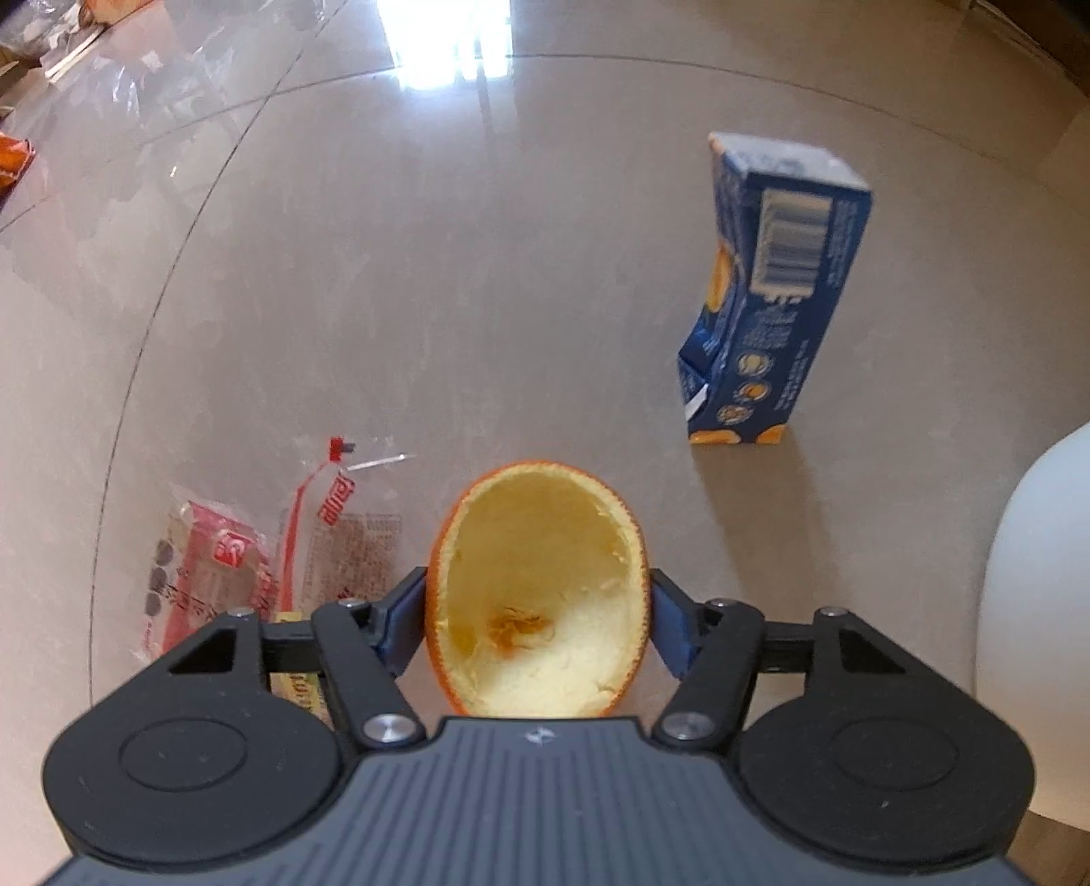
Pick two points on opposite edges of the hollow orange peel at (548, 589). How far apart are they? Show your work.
True span ≈ 5.7 cm
Edges: (427, 589), (648, 589)
Span in the image = 648 − 427 = 221 px
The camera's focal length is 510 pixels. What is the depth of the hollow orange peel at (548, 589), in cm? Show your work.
Distance from the camera = focal length × true span / span in the image = 510 × 5.7 / 221 = 13.2 cm
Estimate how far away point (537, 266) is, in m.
0.245
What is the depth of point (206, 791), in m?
0.043
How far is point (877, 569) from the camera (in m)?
0.198
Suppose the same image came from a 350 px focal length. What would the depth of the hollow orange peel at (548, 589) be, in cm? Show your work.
Distance from the camera = focal length × true span / span in the image = 350 × 5.7 / 221 = 9.0 cm
